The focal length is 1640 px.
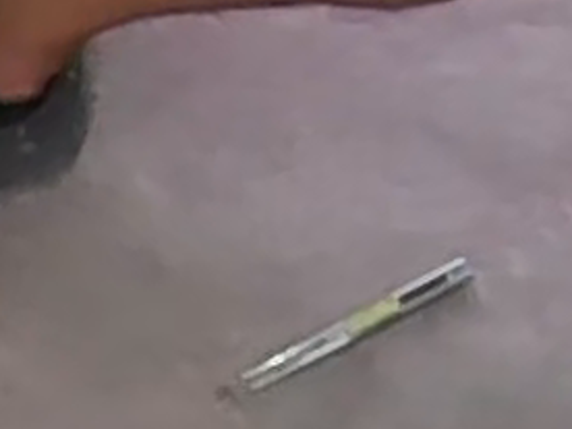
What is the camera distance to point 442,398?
2.564 ft

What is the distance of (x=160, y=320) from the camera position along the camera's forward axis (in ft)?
2.679

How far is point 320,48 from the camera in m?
0.899

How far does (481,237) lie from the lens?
82.9cm

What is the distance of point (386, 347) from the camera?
0.798m

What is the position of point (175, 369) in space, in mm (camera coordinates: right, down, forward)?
(-55, 77, 806)

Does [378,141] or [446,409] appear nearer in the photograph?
[446,409]

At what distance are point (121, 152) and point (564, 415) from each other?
0.882 feet

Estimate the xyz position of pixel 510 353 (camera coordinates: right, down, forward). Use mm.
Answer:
(109, 67, 796)

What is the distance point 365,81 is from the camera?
2.942 feet

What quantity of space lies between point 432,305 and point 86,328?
6.77 inches

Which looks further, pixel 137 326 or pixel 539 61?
pixel 539 61

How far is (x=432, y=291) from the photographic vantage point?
814 millimetres

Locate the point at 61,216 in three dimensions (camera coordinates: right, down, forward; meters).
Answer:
(-0.116, 0.001, 0.844)

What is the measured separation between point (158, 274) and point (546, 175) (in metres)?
0.207

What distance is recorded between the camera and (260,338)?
31.87 inches

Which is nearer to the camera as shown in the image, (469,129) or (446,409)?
(446,409)

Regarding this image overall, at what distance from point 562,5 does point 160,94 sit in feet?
0.745

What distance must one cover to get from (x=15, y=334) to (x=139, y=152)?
123mm

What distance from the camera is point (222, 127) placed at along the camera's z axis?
0.878 metres

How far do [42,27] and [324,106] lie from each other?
0.165 meters
